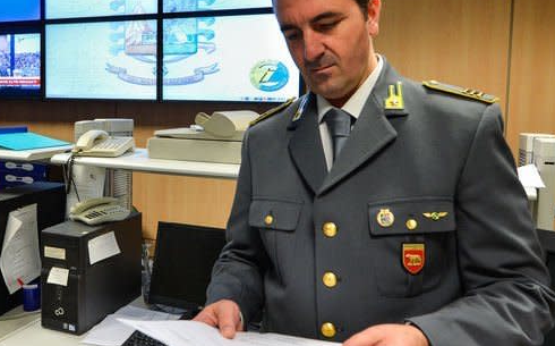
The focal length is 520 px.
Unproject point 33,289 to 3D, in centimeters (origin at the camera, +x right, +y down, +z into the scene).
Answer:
(-88, 42, 180)

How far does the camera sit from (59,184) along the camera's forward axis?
1994 mm

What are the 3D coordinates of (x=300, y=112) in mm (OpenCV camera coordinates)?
(44, -118, 1026)

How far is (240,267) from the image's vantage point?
1068 mm

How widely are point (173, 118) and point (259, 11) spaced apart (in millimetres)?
870

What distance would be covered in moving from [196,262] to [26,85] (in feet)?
7.63

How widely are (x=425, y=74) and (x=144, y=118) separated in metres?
1.73

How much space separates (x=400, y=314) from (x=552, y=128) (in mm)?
2338

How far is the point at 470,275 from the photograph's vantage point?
88 cm

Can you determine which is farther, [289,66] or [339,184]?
[289,66]

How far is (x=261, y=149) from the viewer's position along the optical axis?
1074mm

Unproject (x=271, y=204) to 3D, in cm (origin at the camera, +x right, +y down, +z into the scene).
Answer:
(-1, 6, 99)

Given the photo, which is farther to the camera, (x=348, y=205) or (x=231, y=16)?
(x=231, y=16)

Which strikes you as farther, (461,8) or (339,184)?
(461,8)

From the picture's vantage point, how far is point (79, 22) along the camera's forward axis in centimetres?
322

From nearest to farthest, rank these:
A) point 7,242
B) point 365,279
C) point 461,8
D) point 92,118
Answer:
point 365,279, point 7,242, point 461,8, point 92,118

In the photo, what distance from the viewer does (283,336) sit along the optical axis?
85cm

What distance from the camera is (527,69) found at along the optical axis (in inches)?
111

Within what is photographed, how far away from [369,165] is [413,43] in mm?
2220

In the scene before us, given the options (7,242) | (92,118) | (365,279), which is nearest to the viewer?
(365,279)

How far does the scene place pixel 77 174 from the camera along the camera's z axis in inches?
75.3

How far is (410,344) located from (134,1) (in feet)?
9.56

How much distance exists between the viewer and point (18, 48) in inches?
133
